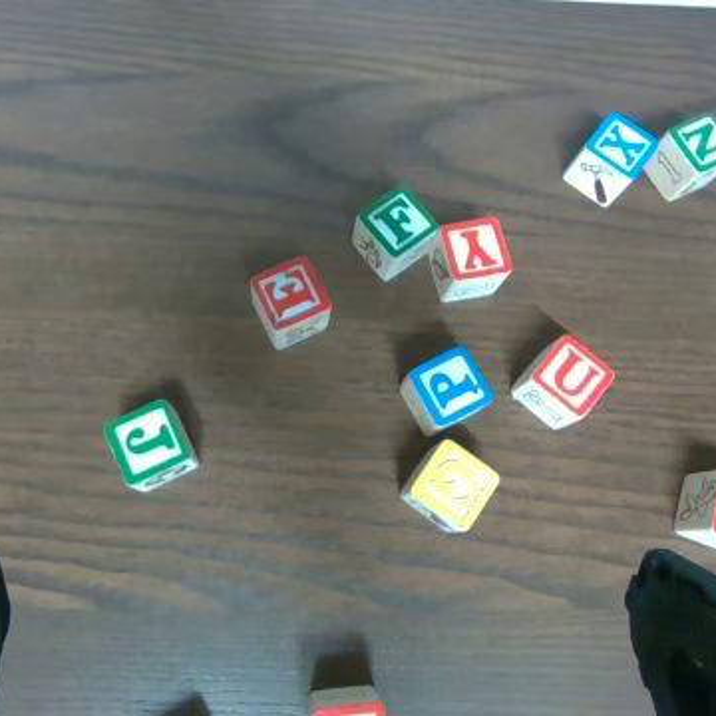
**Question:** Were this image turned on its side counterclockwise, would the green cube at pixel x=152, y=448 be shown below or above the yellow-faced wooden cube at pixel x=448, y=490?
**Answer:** below

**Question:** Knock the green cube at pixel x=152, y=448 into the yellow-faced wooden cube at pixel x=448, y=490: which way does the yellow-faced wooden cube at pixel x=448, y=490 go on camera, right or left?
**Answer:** right

